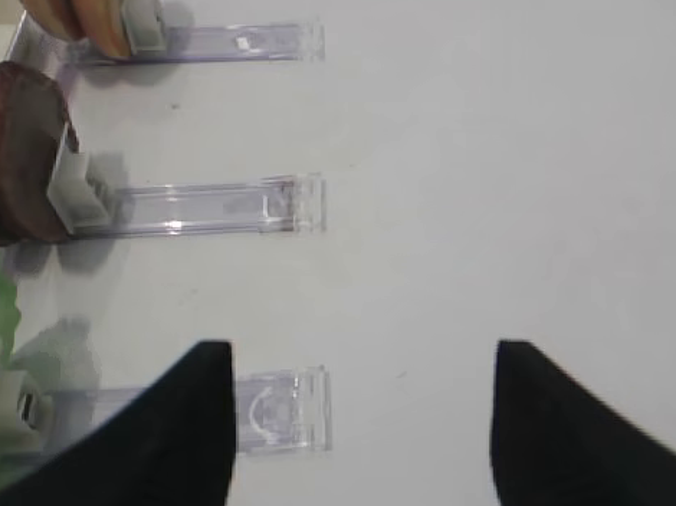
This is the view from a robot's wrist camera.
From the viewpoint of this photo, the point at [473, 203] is 16 in away.
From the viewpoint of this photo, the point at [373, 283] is 15 in away.
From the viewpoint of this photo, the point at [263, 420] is 13 in away.
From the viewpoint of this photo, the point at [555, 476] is 3 in away.
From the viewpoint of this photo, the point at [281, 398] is 13 in away.
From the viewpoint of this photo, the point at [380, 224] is 16 in away.
